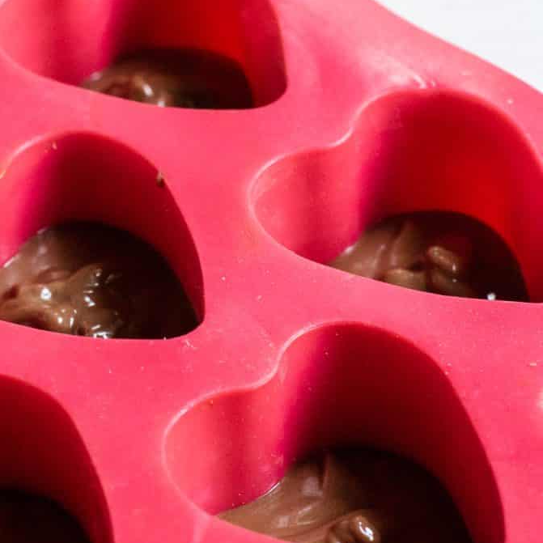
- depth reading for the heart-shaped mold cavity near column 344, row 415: 9 in
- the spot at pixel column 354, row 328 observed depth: 9 in
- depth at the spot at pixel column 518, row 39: 11 in
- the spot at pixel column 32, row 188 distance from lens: 10 in
